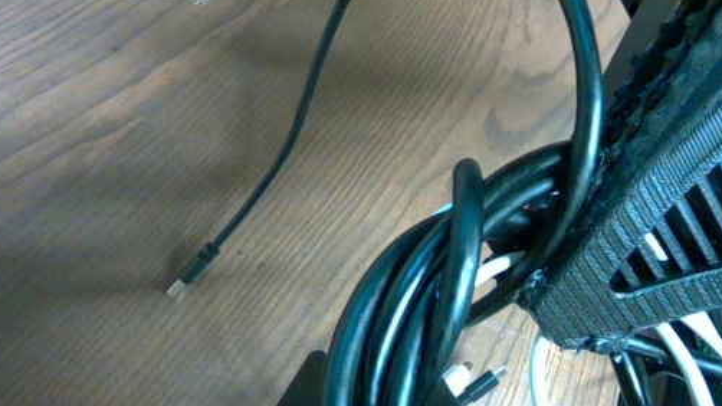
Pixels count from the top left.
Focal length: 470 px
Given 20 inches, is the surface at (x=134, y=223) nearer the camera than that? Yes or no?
Yes.
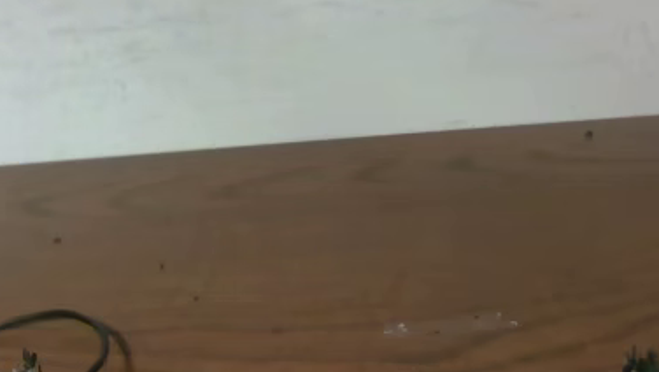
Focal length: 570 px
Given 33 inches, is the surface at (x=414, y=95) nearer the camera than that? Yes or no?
Yes.
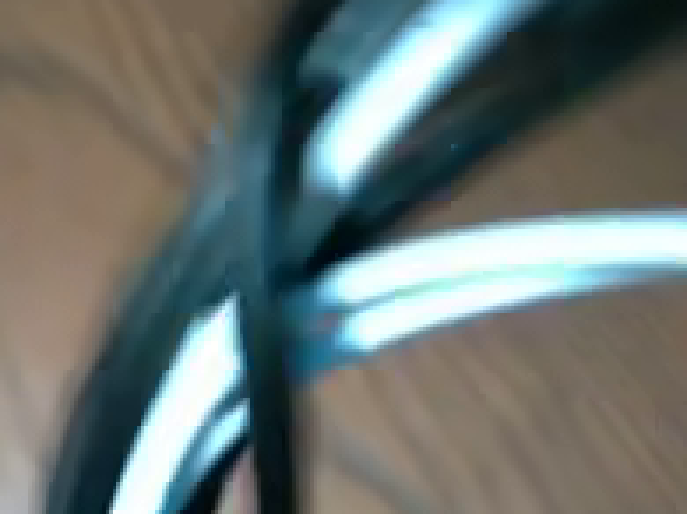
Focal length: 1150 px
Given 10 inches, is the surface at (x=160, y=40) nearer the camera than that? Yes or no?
No.
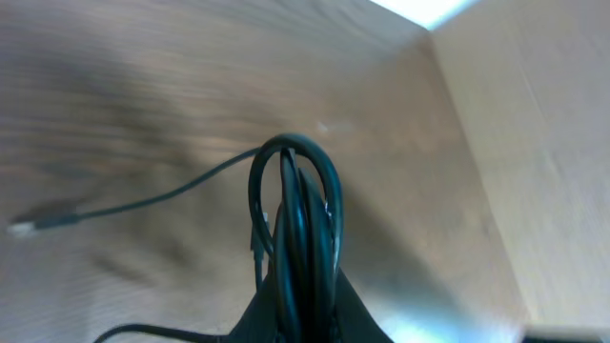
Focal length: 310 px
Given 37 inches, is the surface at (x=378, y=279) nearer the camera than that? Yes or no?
Yes.
